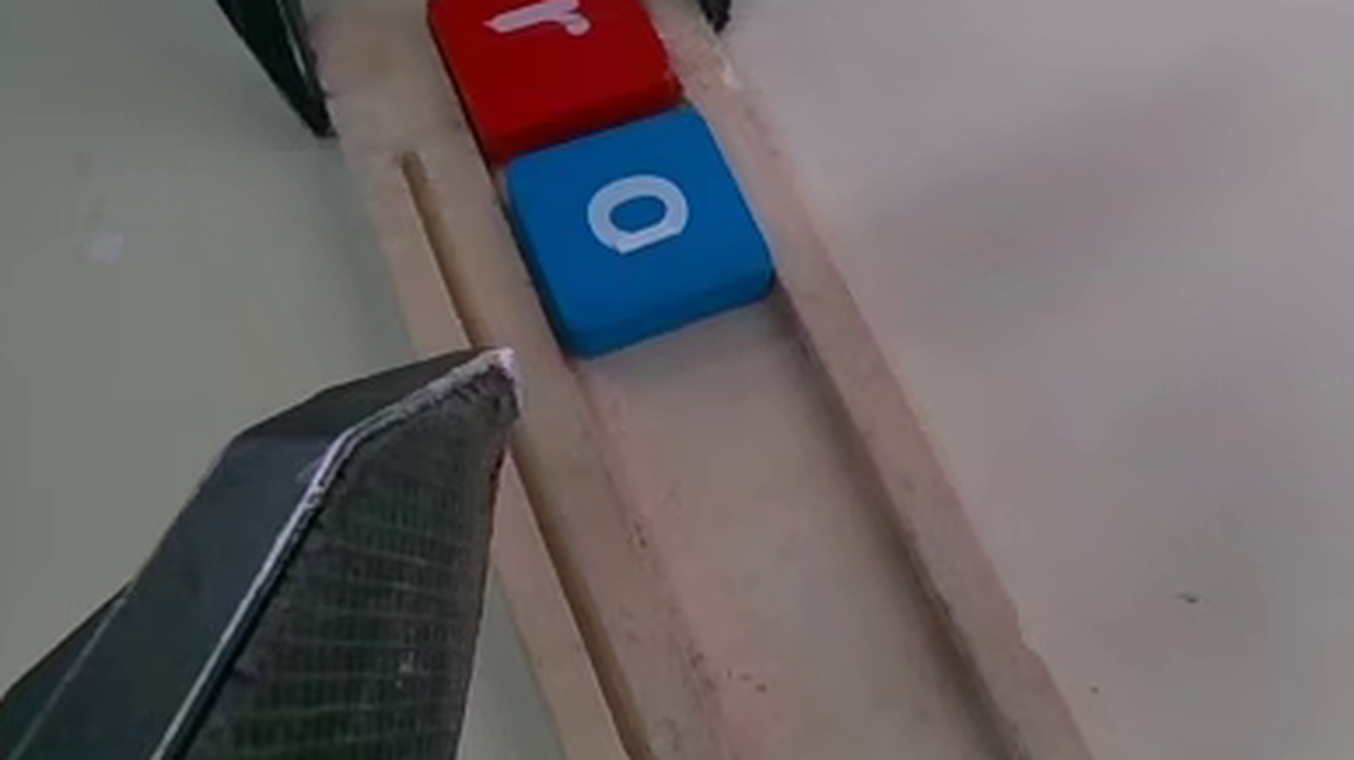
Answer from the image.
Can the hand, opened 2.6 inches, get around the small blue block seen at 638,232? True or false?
true
